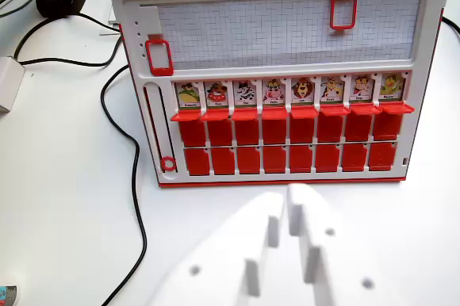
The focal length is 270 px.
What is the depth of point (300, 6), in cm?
24.8
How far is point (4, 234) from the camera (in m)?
0.332
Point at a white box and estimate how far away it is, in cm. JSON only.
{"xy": [7, 82], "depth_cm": 38.7}
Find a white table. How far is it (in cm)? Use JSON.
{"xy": [63, 221], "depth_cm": 33.7}
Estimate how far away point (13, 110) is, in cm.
39.3
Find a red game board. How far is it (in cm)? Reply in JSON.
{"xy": [277, 86], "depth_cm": 29.1}
